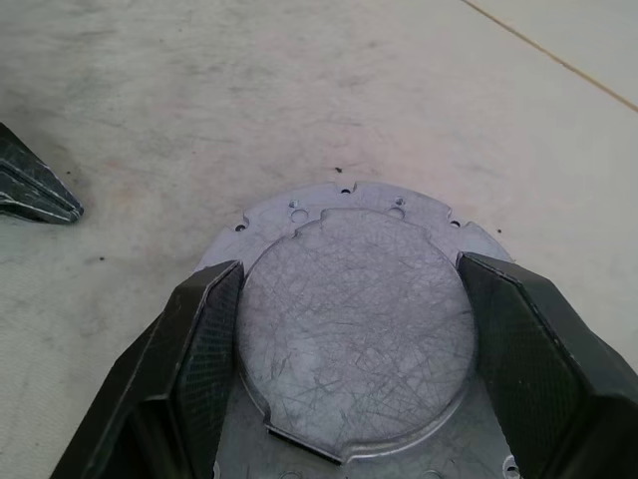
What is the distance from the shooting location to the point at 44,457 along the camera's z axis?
93mm

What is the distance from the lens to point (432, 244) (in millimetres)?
102

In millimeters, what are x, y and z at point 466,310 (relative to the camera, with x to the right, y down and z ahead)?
(36, 17, 92)

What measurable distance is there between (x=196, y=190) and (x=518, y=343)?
11.1 centimetres

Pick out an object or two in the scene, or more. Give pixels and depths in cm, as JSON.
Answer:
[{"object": "lid", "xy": [354, 323], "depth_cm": 9.0}]

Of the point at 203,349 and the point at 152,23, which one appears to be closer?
the point at 203,349

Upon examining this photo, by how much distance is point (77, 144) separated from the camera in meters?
0.150

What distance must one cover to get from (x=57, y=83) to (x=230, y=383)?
15.9 centimetres

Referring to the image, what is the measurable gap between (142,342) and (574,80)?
21.6 centimetres

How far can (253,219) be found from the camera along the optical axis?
11.2 centimetres

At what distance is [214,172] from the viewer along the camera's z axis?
0.145 meters

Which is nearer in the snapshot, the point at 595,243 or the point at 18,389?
the point at 18,389

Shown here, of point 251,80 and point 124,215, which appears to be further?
point 251,80

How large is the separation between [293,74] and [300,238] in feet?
0.343

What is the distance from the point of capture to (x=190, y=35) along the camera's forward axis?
189 millimetres

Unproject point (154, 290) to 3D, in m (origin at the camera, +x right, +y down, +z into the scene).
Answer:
(-0.048, 0.015, 0.118)

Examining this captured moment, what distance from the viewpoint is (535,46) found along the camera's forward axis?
0.201 m

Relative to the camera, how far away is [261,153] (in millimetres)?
151
